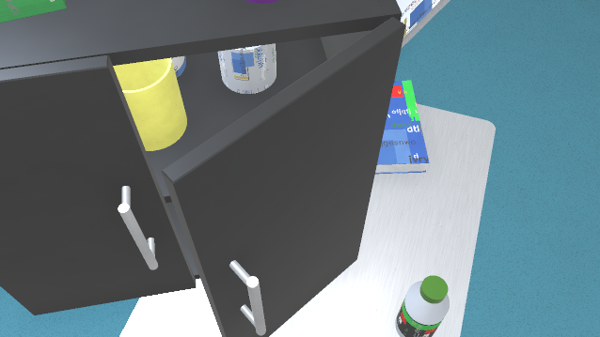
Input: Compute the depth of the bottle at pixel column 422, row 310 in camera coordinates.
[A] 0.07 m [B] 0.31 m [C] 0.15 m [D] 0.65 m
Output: [D]
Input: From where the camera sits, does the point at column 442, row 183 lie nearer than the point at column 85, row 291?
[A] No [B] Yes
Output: [A]
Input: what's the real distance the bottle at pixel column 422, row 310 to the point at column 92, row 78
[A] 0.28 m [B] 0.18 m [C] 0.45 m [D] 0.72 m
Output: [C]
